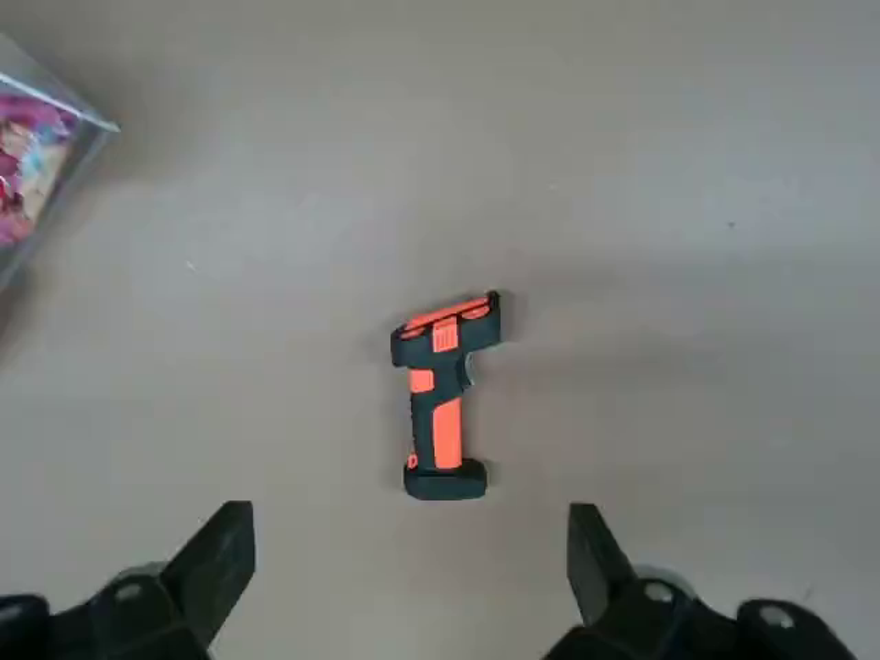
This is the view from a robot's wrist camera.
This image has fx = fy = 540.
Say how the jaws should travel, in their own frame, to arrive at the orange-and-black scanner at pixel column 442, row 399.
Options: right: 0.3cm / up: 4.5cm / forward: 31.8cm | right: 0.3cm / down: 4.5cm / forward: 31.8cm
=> right: 0.3cm / down: 4.5cm / forward: 31.8cm
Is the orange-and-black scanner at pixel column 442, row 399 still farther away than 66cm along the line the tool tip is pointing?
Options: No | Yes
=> No
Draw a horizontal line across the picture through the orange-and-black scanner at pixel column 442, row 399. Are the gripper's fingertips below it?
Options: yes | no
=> yes
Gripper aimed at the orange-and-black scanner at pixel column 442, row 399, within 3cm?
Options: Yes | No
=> No
